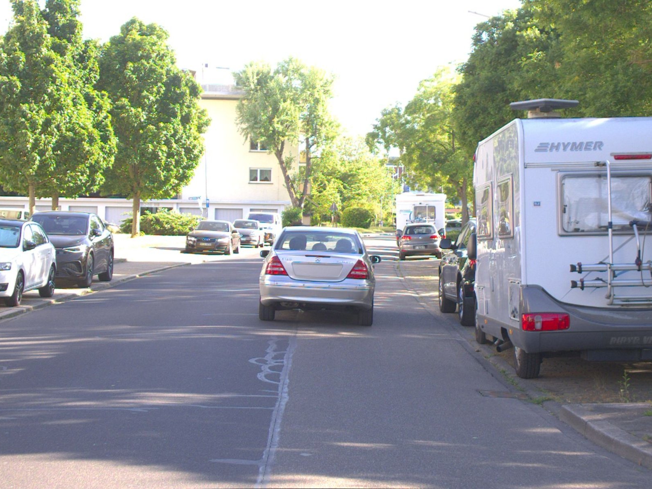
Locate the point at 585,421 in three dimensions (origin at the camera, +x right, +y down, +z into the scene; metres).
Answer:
(2.10, 1.42, 11.32)

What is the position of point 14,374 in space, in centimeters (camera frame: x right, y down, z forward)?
(-298, 124, 1336)

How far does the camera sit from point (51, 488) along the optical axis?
25.3 ft

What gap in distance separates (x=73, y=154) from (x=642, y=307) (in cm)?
4131

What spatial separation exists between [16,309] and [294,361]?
8.75m

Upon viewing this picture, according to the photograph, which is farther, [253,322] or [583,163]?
[253,322]

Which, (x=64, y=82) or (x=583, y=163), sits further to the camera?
(x=64, y=82)

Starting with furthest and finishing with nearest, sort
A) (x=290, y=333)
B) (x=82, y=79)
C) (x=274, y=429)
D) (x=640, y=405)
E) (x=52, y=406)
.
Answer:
(x=82, y=79), (x=290, y=333), (x=640, y=405), (x=52, y=406), (x=274, y=429)

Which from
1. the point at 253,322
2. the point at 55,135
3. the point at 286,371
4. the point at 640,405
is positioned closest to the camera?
the point at 640,405

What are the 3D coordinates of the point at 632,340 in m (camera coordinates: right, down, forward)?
(2.94, 0.92, 13.48)

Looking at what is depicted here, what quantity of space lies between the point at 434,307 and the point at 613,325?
39.4 feet

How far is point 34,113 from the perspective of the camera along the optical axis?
51.1m

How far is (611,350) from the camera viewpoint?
13.5 metres

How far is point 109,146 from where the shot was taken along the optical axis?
52.4 meters

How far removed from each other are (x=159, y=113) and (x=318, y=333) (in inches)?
2112

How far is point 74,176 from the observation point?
53.8 metres

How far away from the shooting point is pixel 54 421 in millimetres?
10233

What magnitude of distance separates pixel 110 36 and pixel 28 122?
22073mm

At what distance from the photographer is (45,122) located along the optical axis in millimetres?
50919

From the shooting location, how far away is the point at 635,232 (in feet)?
43.9

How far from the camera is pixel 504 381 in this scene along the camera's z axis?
14466 mm

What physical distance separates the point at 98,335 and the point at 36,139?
1345 inches

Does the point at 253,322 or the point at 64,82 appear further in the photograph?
the point at 64,82
